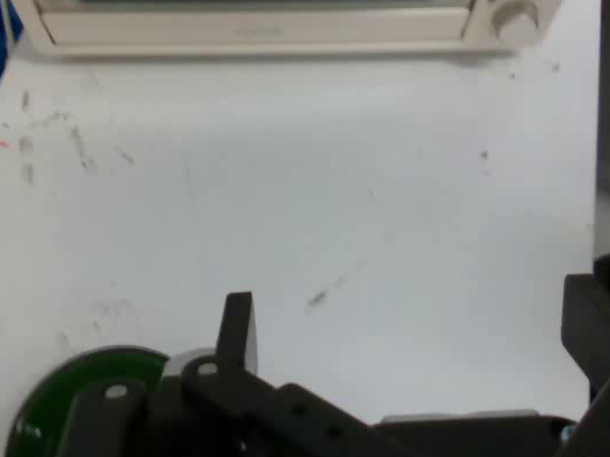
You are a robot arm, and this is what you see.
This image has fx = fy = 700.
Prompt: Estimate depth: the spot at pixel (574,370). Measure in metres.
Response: 0.60 m

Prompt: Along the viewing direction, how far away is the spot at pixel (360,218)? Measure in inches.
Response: 26 in

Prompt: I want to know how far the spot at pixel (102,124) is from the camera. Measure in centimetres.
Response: 70 cm

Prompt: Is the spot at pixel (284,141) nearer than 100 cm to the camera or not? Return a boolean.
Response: true

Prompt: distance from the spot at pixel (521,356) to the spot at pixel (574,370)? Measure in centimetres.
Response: 4 cm

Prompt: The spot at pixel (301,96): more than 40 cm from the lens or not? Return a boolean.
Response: true

